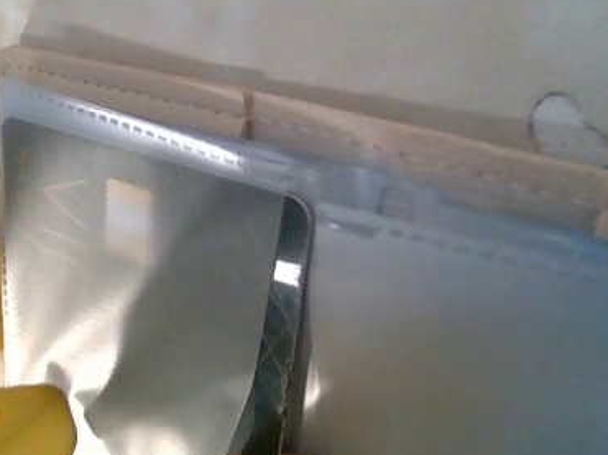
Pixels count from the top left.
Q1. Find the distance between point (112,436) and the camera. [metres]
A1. 0.124

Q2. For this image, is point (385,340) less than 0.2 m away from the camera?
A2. yes

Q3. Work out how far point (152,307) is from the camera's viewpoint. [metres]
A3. 0.110

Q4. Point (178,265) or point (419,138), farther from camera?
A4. point (178,265)

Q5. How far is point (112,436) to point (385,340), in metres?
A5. 0.065

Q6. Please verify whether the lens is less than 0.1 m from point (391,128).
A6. yes

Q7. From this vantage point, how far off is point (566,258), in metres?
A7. 0.070

